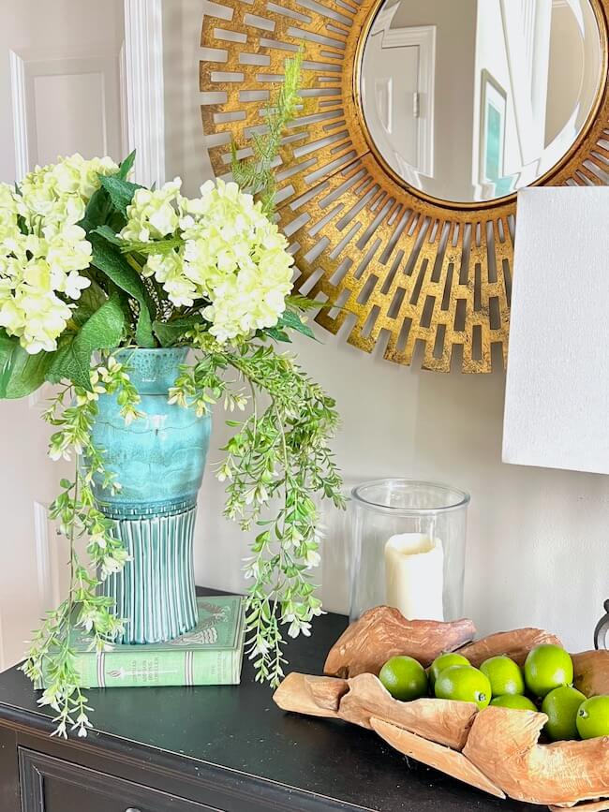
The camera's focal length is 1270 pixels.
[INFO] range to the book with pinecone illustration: 136 centimeters
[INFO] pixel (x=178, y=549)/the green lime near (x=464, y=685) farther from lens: pixel (x=178, y=549)
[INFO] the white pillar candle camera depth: 136 centimeters
